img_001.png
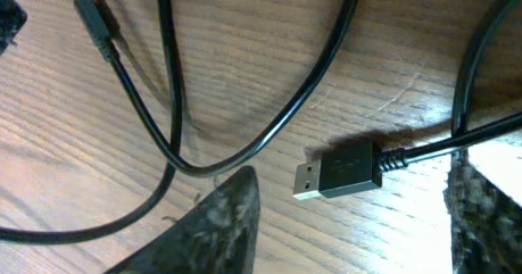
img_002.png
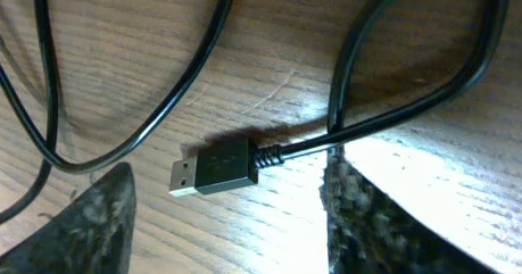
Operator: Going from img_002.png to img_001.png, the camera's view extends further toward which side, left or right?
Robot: left
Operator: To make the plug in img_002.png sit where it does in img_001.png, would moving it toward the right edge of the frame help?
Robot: yes
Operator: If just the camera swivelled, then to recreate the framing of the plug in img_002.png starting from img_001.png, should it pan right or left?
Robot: right
